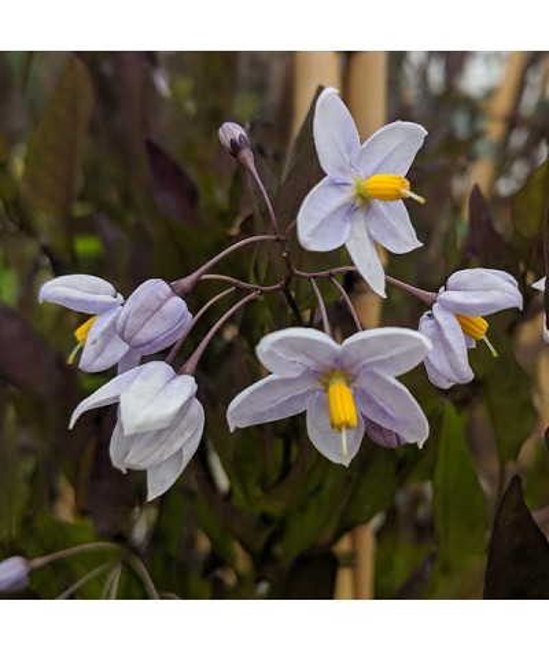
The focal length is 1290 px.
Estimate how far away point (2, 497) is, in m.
0.25
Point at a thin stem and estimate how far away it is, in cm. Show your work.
Location: (207, 265)
Edge pixels: (173, 288), (277, 235)
Size in the image = √((277 - 173)² + (288 - 235)²) = 117 px
Actual size ≈ 1.8 cm
Depth = focal length × actual size / size in the image = 1290 × 1.8 / 117 = 19.8 cm
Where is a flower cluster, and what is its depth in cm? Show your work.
Location: (294, 352)
Edge pixels: (72, 426), (504, 273)
Size in the image = √((504 - 72)² + (426 - 273)²) = 458 px
Actual size ≈ 6.9 cm
Depth = focal length × actual size / size in the image = 1290 × 6.9 / 458 = 19.4 cm
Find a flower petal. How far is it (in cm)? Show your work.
Location: (174, 461)
Edge pixels: (147, 498), (203, 417)
Size in the image = √((203 - 147)² + (498 - 417)²) = 98 px
Actual size ≈ 1.5 cm
Depth = focal length × actual size / size in the image = 1290 × 1.5 / 98 = 19.7 cm
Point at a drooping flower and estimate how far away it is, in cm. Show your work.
Location: (358, 190)
Edge pixels: (336, 91), (375, 291)
Size in the image = √((375 - 336)² + (291 - 91)²) = 204 px
Actual size ≈ 3.1 cm
Depth = focal length × actual size / size in the image = 1290 × 3.1 / 204 = 19.6 cm
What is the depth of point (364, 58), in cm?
28.5
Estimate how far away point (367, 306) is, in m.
0.27
